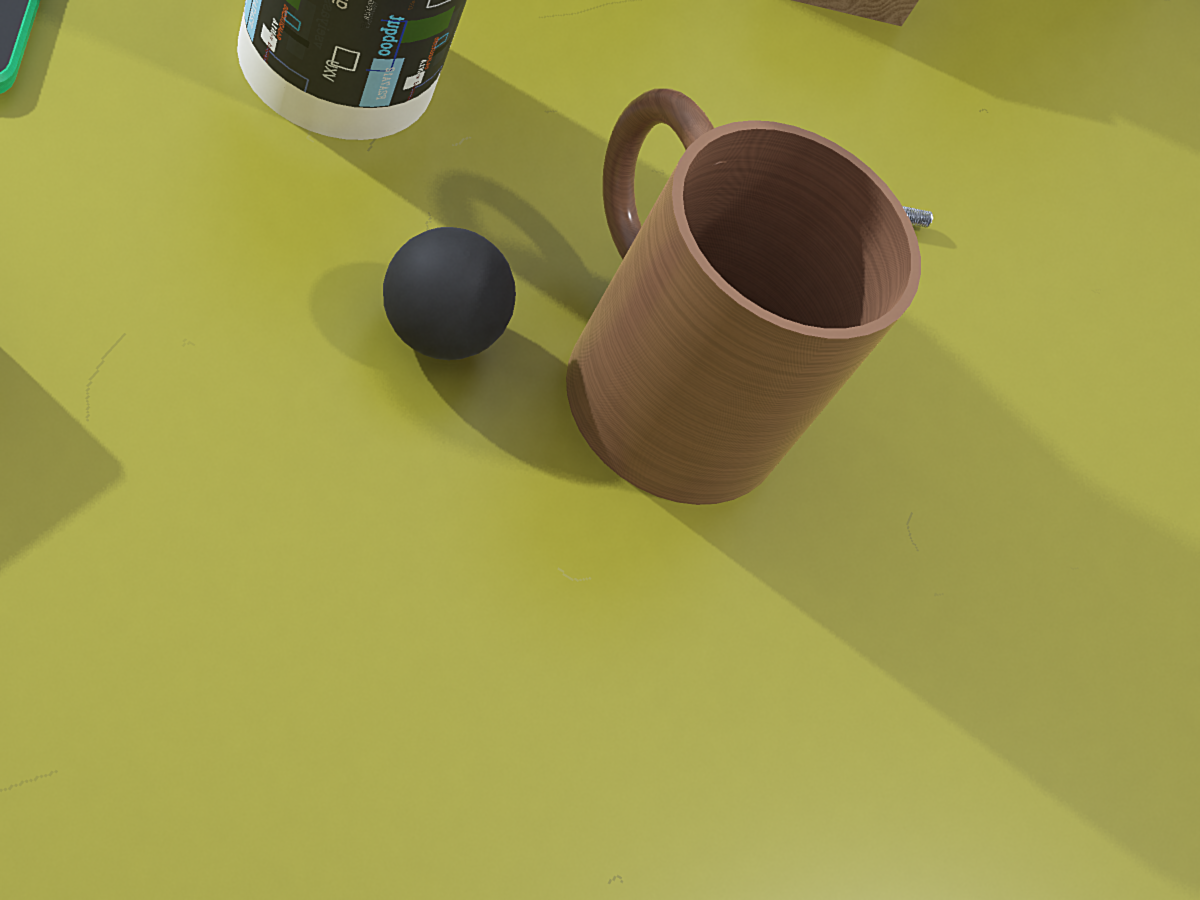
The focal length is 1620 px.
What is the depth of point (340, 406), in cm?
45.8
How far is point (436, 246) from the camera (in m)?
0.452
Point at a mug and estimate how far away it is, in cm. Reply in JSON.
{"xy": [701, 348], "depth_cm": 42.5}
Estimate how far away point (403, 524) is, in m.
0.445
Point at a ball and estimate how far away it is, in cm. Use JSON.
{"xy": [449, 293], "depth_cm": 44.8}
